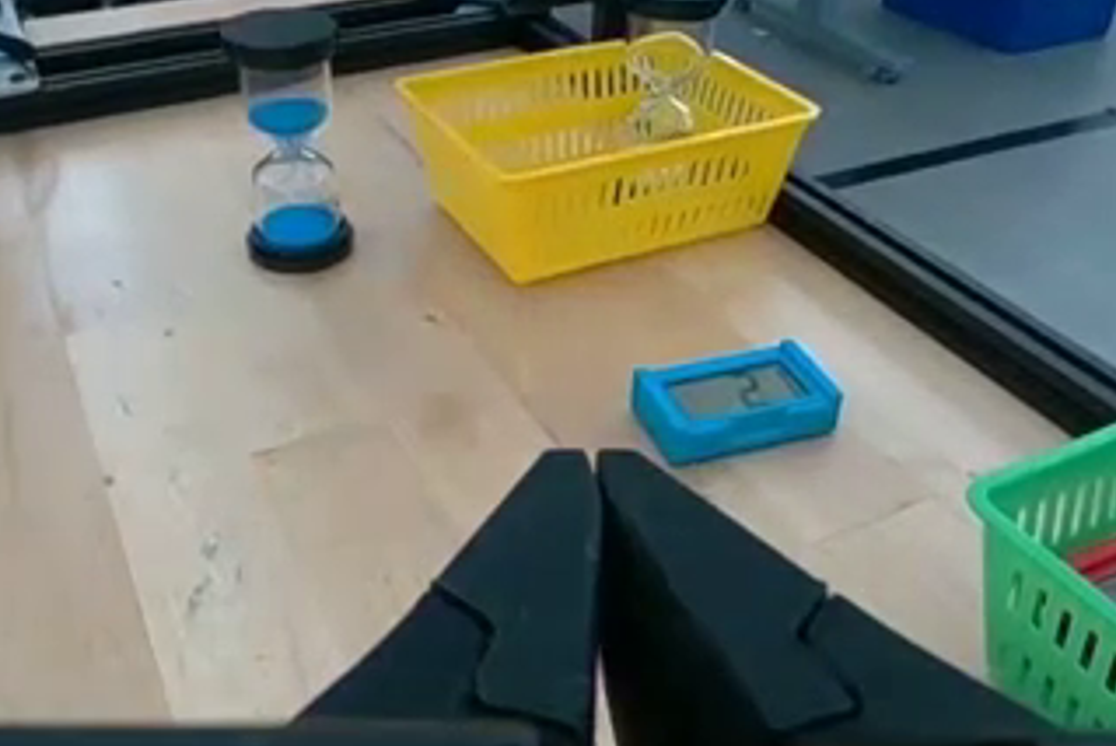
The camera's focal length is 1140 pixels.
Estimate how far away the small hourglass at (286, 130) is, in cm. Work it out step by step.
Actual span ≈ 10.6 cm
Opposite edges: (276, 10), (298, 272)
Span in the image = √((298 − 276)² + (272 − 10)²) = 263 px
Depth = focal length × actual span / span in the image = 1140 × 10.6 / 263 = 45.9 cm
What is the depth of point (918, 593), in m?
0.325
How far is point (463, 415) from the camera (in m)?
0.395
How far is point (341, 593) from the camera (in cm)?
32.7
